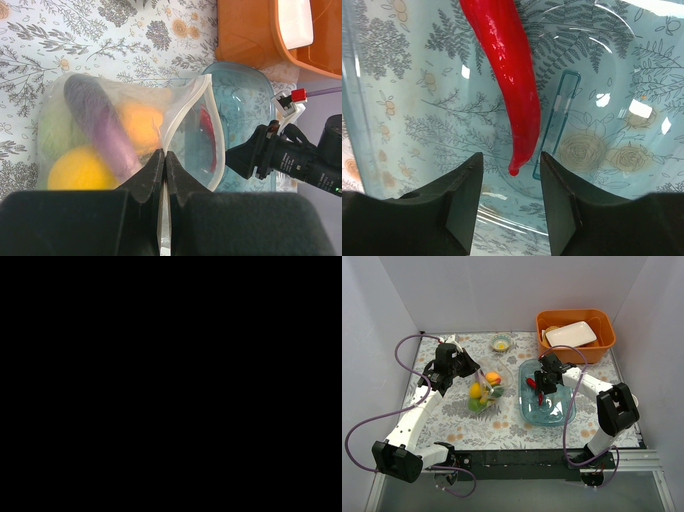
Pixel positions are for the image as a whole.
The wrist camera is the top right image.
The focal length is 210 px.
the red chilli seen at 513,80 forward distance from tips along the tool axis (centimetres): 3.1
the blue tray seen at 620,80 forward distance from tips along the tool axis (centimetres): 4.6
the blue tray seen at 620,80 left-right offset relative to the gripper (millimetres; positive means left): -80
